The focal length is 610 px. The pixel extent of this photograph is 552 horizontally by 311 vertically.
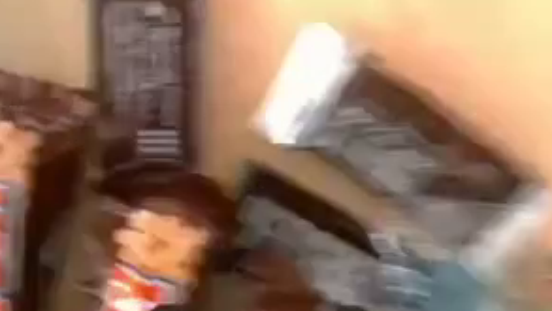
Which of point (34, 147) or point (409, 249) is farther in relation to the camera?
point (409, 249)

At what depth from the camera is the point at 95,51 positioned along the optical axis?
0.164 meters

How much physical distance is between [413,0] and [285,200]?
6.3 cm

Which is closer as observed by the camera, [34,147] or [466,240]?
[34,147]

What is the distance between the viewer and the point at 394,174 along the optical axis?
17.4 centimetres

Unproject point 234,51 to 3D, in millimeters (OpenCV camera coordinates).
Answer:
(-12, -28, 170)

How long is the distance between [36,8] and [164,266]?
0.260 feet

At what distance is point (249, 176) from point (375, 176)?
1.37 inches

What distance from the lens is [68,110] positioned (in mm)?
158

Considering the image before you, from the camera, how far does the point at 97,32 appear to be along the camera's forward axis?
16.4 centimetres

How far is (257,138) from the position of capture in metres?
0.171

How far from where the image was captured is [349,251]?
17.3 cm

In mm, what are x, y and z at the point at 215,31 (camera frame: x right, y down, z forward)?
(-17, -33, 169)

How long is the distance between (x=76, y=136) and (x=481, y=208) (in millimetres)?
113

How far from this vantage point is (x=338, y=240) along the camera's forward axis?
0.565 ft

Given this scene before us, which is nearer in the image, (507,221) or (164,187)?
(164,187)

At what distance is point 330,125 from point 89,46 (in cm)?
6.9

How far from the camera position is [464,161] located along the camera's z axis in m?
0.172

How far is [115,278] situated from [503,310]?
0.109 m

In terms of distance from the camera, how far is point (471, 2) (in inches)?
6.89

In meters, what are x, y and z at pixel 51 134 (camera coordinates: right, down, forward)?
(-0.057, -0.005, 0.152)
